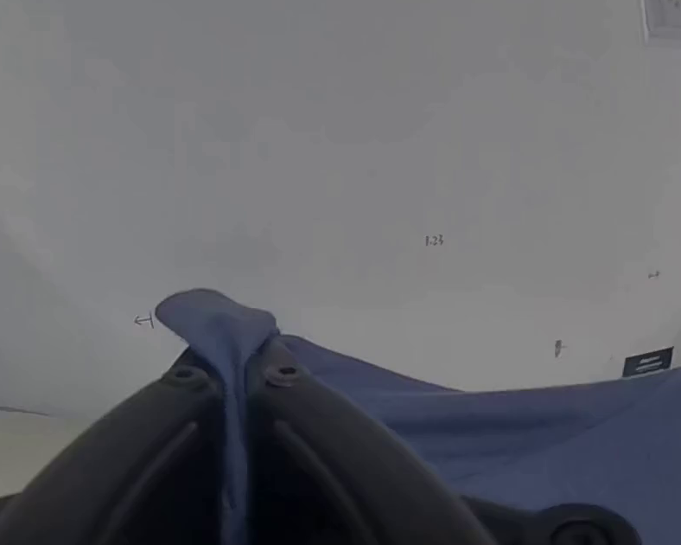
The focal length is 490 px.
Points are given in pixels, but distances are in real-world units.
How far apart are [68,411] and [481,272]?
3.531 feet

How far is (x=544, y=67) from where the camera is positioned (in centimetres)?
97.8

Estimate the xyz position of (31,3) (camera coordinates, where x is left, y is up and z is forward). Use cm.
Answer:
(70.5, 60.0, 84.9)

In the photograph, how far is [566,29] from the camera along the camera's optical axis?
3.138 feet

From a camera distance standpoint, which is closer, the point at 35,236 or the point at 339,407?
the point at 339,407

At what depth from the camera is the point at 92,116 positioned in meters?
0.942

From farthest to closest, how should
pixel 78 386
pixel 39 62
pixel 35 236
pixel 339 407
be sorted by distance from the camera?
pixel 78 386, pixel 35 236, pixel 39 62, pixel 339 407

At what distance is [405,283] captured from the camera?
1092 millimetres

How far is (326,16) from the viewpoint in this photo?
0.918m

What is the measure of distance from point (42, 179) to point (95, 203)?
0.149 metres

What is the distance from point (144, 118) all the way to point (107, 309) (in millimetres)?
460

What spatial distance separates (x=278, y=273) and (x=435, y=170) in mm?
399

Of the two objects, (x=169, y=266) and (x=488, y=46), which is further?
(x=169, y=266)

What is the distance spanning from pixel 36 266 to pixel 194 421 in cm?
117.7

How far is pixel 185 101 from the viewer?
94.9cm

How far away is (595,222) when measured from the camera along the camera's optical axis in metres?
1.088

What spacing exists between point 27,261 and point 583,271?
1.335 m

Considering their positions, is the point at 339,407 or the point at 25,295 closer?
the point at 339,407

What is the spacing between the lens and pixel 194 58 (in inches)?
36.37

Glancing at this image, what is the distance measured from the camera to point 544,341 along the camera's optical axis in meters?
1.161

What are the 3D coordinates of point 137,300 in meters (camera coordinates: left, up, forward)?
(0.457, -0.078, 1.071)

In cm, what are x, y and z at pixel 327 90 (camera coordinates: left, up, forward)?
(1.9, 37.0, 96.4)

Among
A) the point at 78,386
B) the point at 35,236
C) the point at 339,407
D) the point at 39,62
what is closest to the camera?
the point at 339,407
